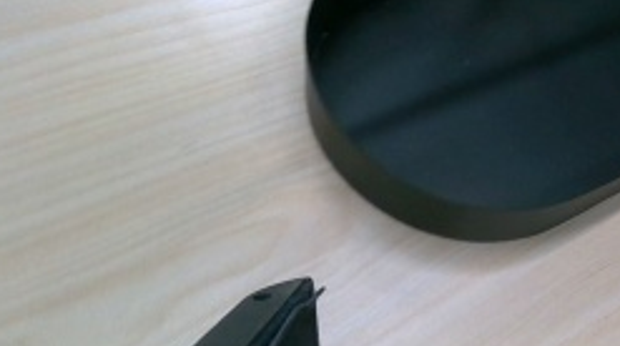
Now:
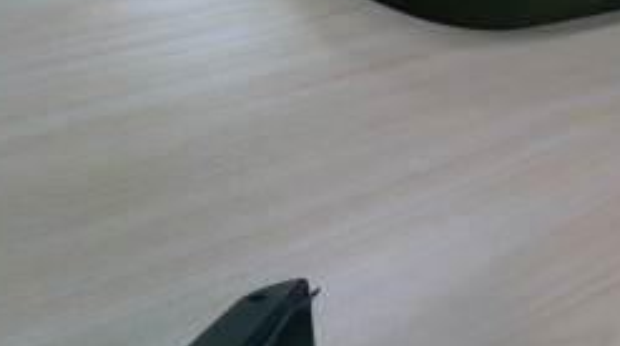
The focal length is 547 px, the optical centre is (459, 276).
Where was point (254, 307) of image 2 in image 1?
on the gripper
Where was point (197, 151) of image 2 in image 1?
out of view
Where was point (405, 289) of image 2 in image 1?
out of view
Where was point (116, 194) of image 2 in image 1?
out of view
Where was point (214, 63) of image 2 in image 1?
hidden
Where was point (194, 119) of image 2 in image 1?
out of view
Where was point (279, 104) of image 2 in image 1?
out of view
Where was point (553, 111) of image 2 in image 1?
[579, 324]
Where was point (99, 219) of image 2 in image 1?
out of view
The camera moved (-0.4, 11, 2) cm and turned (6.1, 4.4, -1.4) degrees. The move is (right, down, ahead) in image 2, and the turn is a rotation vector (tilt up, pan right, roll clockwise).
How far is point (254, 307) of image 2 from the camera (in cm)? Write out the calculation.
Same point in image 1: it moves with the camera, so can't triangulate
Depth ≈ 8.3 cm
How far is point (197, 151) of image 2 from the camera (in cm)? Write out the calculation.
Same point in image 1: out of view, so can't triangulate
Depth ≈ 15.3 cm
